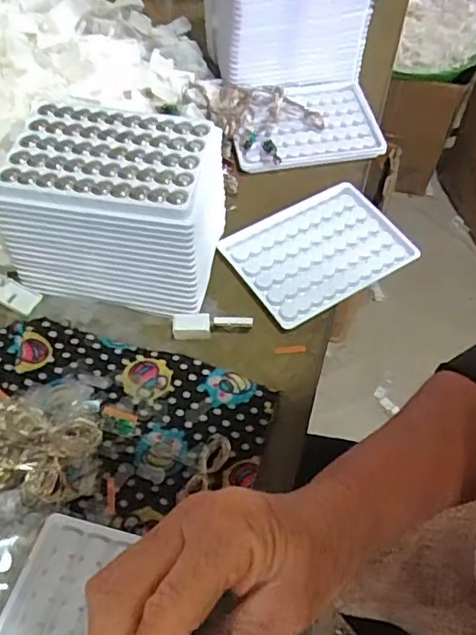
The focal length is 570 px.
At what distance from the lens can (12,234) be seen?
388 millimetres

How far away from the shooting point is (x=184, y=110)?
49.1 centimetres

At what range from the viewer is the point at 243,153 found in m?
0.494

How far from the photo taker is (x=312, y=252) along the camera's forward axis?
0.441m

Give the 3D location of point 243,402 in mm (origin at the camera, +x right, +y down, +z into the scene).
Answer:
(4, 55, 371)

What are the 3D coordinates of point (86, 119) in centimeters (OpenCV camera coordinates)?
(-10.0, -13.2, 39.7)

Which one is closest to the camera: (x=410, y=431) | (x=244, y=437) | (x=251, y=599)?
(x=251, y=599)

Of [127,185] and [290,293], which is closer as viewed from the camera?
[127,185]

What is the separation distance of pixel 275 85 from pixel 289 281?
203mm

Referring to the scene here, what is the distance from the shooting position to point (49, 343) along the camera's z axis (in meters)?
0.393

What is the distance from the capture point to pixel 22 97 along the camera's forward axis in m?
0.451

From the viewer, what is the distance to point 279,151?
49.3cm

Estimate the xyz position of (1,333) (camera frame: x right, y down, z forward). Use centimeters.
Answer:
(-16.0, 1.1, 40.3)

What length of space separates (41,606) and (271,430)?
0.519 feet

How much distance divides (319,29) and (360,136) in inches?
3.87

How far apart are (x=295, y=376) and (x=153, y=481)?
114 millimetres

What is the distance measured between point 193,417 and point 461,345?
3.294 feet

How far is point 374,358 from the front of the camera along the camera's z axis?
119.3 cm

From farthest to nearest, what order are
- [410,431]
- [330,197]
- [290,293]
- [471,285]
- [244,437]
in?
1. [471,285]
2. [330,197]
3. [290,293]
4. [244,437]
5. [410,431]

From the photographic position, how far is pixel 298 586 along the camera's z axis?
0.226 meters

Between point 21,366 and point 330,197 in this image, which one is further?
point 330,197

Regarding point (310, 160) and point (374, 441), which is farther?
point (310, 160)

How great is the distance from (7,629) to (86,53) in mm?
390
